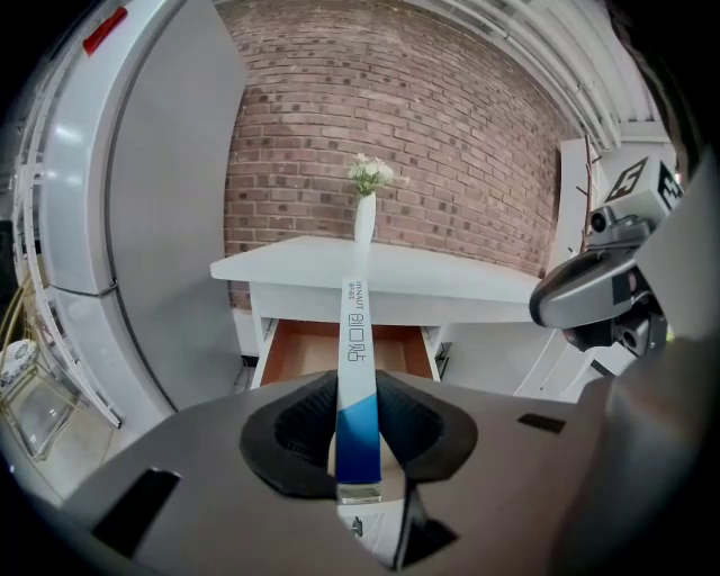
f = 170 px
dist the flower vase located at [366, 219] to the slim bandage box located at [358, 370] in meters? Format: JSON
Answer: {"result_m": 0.611}
Estimate the true distance between the open wooden drawer located at [296, 349] and the point at [372, 150]. Use meters. Format: JSON
Answer: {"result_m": 0.802}
What's the distance to the open wooden drawer located at [296, 349] from the camera position in meters? Format: JSON
Answer: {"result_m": 0.352}
Tell me how far into the scene the slim bandage box located at [358, 370] sits, measured from the camera. Use meters. Format: JSON
Answer: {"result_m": 0.098}
How far apart, point to point, are the point at [246, 285] and the point at [325, 230] in meters? Format: JSON
Answer: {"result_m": 0.467}
